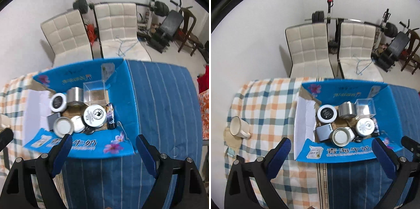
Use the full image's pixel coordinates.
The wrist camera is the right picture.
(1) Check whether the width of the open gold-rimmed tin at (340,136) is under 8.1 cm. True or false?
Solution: true
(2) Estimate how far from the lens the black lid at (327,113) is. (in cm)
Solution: Roughly 33.5 cm.
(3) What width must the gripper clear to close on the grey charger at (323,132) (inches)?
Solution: 2.1 in or so.
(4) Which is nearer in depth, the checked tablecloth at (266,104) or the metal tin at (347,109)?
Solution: The metal tin, I think.
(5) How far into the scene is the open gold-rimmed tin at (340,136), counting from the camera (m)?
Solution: Depth: 0.284 m.
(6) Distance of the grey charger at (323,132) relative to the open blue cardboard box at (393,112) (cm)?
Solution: Around 23.5 cm.
